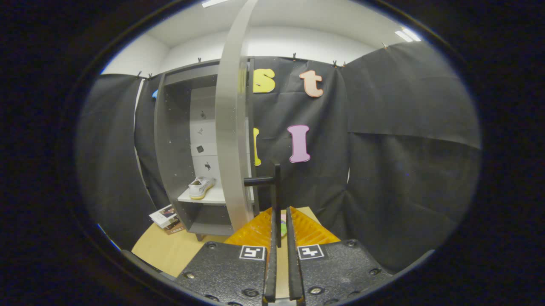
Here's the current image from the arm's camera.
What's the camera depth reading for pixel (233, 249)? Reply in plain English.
About 5.6 cm.
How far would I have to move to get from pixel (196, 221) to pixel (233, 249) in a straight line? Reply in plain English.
28.3 cm or so.
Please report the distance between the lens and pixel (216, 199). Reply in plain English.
About 21.0 cm from the camera.
